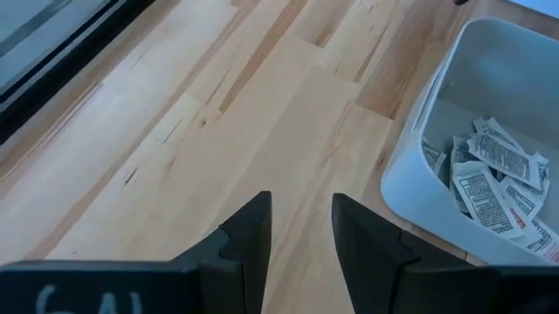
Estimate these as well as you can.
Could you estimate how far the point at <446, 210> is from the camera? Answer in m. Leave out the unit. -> 0.166
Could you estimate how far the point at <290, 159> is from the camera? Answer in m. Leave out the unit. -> 0.235
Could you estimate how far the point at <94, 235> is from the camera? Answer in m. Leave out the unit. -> 0.205
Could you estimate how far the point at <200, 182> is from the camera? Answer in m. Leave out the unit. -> 0.224
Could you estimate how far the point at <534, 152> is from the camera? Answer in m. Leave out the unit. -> 0.242
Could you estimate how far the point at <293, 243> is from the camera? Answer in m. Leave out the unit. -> 0.209
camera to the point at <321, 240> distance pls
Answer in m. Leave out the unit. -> 0.211
